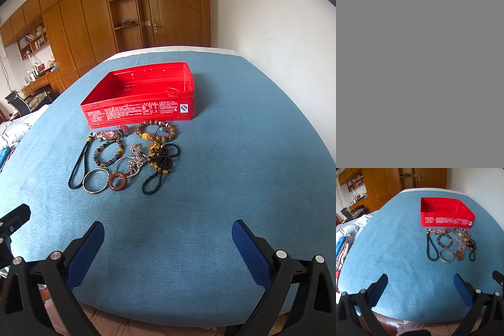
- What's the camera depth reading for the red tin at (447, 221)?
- ~0.278 meters
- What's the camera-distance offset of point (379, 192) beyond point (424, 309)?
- ~1.439 meters
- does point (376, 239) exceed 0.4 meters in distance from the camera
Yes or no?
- no
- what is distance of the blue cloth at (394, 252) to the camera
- ~0.241 meters
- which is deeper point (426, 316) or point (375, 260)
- point (375, 260)
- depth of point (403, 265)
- ~0.213 meters
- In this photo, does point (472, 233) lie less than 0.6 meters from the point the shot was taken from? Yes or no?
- yes
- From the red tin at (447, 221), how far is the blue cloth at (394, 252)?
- ~0.224 meters
